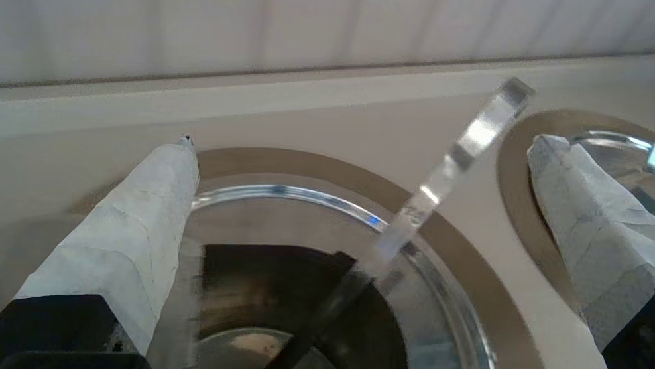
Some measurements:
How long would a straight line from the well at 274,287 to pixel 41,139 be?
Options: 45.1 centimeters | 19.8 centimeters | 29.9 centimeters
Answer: 19.8 centimeters
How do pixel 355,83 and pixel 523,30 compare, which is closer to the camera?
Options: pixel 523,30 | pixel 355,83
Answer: pixel 355,83
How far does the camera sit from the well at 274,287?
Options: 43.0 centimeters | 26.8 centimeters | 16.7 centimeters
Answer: 26.8 centimeters
